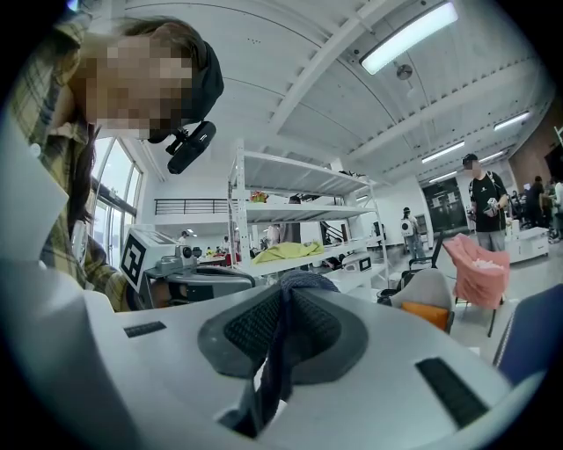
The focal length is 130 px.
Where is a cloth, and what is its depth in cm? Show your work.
Pixel: (286, 250)
Endpoints: (258, 254), (322, 245)
Apparent size = √((322 - 258)² + (254 - 245)²) = 65 px
Physical size ≈ 54.4 cm
Distance from the camera = focal length · physical size / apparent size = 130 · 54.4 / 65 = 108.8 cm
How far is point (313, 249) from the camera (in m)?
1.07
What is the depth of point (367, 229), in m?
5.12
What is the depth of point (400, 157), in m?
2.80
